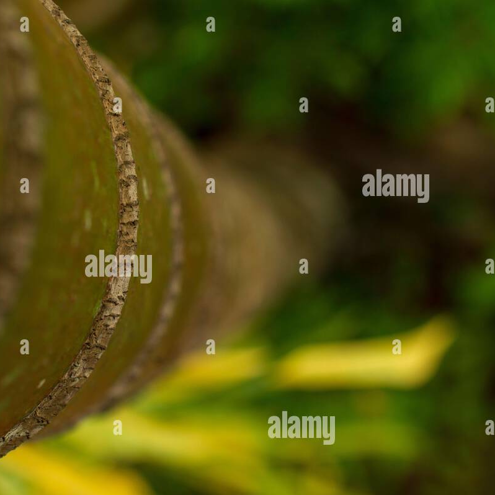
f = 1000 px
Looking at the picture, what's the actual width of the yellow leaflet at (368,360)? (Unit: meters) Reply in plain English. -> Best guess: 0.040m.
